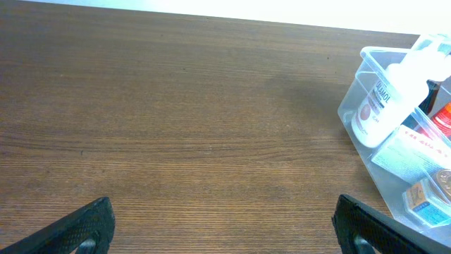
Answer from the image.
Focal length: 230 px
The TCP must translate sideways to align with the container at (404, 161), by 7.1 inches right.
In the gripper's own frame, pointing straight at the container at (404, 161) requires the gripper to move down.
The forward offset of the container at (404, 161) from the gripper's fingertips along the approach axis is 4.6 inches.
